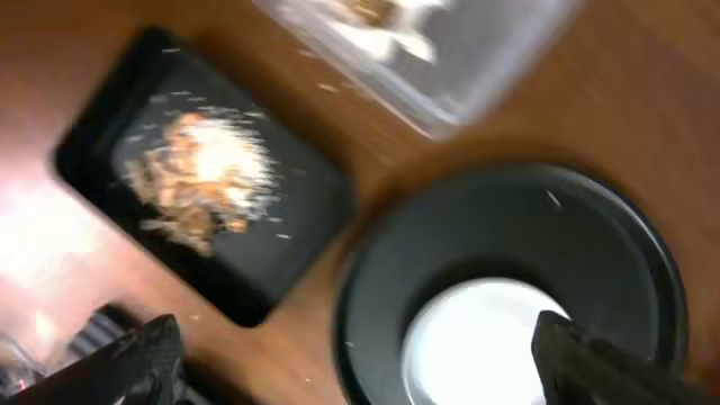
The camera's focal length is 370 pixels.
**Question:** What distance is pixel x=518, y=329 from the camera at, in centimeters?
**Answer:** 38.6 centimeters.

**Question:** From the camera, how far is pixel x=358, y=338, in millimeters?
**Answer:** 403 millimeters.

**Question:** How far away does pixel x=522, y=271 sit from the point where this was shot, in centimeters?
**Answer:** 38.8 centimeters.

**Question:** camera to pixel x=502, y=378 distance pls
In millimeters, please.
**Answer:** 393 millimeters.

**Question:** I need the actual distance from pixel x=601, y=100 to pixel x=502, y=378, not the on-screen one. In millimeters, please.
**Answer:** 311 millimeters.

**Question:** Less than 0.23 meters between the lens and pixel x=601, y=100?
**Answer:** No.

